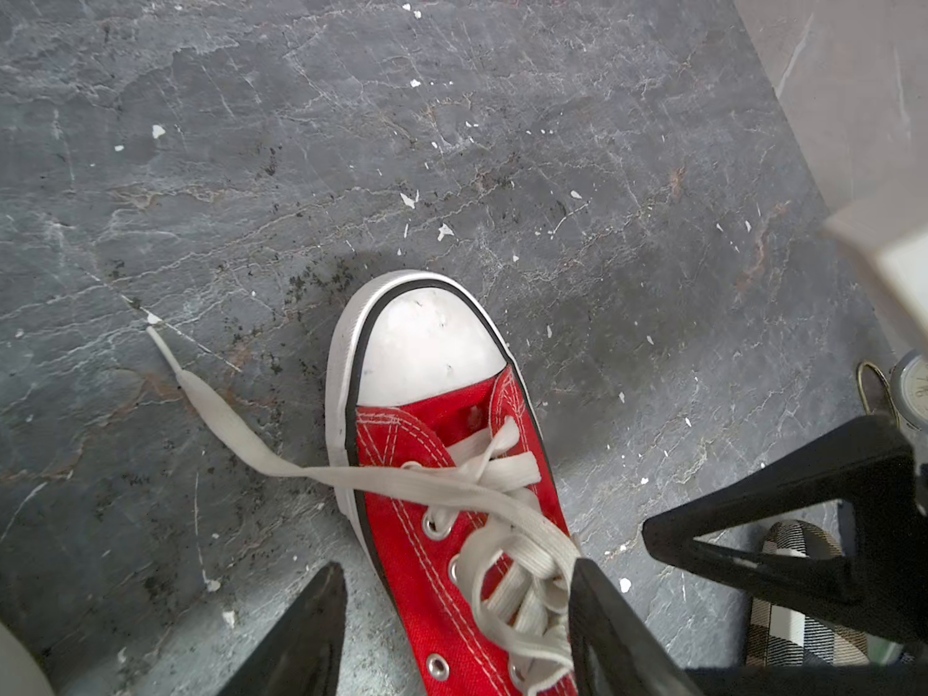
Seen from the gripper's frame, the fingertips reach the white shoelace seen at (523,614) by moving 2 cm right, 3 cm down and 2 cm forward.
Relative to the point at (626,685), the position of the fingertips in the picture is higher.
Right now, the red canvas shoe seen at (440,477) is 4 cm from the gripper tips.
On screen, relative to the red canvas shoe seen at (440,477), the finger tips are lower.
